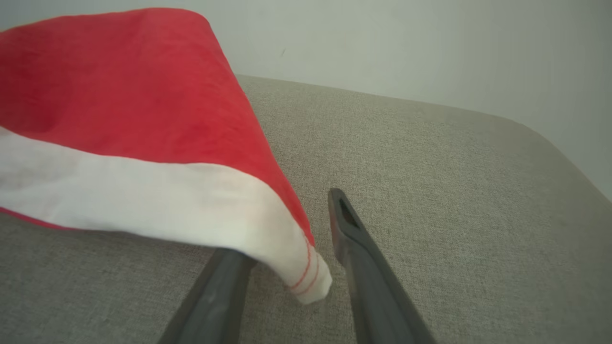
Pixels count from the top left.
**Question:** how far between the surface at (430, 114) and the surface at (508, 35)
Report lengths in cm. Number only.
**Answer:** 27.0

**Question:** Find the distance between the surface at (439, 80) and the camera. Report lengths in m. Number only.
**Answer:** 0.451

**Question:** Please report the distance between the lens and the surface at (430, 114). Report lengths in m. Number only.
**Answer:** 0.295

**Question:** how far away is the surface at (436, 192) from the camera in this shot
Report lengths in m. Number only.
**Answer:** 0.190

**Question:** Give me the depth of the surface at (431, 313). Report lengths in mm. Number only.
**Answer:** 127

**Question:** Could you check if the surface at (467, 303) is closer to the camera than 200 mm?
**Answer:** Yes.

